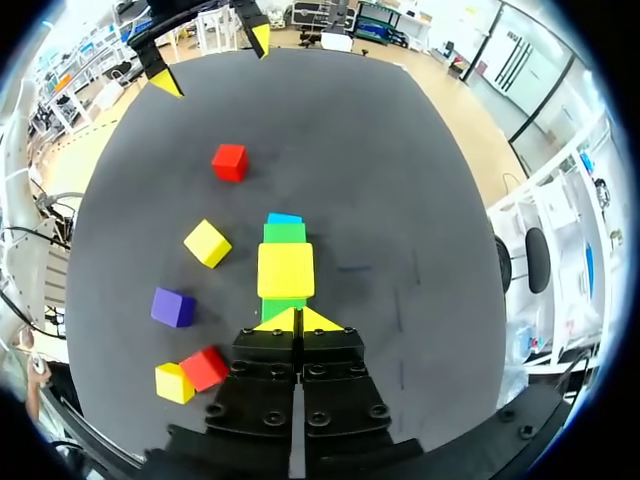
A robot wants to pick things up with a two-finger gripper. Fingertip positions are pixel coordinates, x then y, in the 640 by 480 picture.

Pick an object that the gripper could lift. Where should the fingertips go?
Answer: [[168, 331], [189, 282]]

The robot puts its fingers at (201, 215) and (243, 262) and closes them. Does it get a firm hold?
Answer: Yes

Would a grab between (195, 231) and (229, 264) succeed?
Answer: Yes

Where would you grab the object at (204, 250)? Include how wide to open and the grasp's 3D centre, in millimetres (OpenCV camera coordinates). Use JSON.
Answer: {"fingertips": [[188, 265], [235, 227]], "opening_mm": 62, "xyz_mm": [-94, 14, 193]}

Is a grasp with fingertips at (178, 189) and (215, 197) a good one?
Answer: No

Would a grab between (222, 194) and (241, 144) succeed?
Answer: Yes

